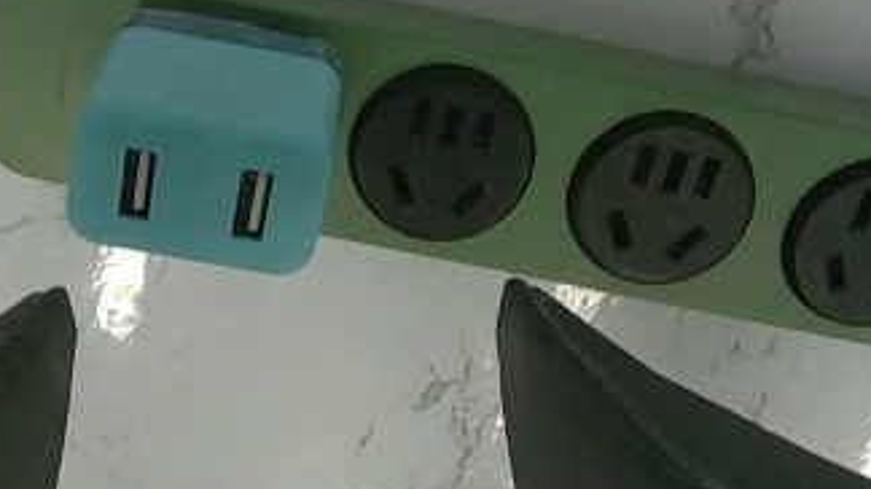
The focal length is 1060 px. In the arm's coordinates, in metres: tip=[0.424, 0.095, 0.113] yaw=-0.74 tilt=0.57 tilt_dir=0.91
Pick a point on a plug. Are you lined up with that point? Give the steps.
Plug: at (211, 116)
Spot straight below the gripper: (291, 262)
Error right in the picture ≈ -0.012 m
Error up in the picture ≈ 0.024 m
Picture right, in the arm's axes = (cos(yaw), sin(yaw)) = (cos(-0.74), sin(-0.74)) = (0.738, -0.674)
Picture up, in the arm's axes = (-sin(yaw), cos(yaw)) = (0.674, 0.738)
Move = error right × picture right + error up × picture up = -0.012 × (0.738, -0.674) + 0.024 × (0.674, 0.738) = (0.007, 0.026) m
Goal = tip + move = (0.424, 0.095) + (0.007, 0.026) = (0.431, 0.121) m
Distance to move = √(0.007² + 0.026²) = 0.027 m
Lined up (within 0.02 m)? 0.027 ≥ 0.02, so no
